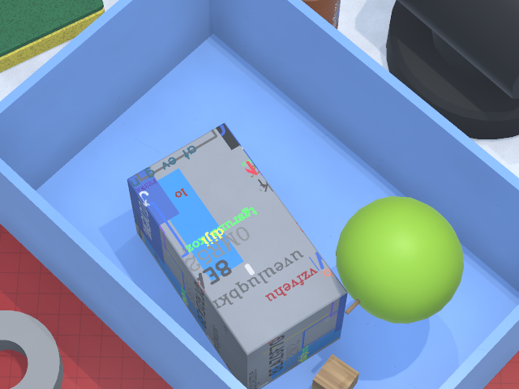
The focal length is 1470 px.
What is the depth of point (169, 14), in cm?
92.6
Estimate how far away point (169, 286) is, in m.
0.92
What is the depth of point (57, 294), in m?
0.93
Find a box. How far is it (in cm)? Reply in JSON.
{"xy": [237, 258], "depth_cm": 84.3}
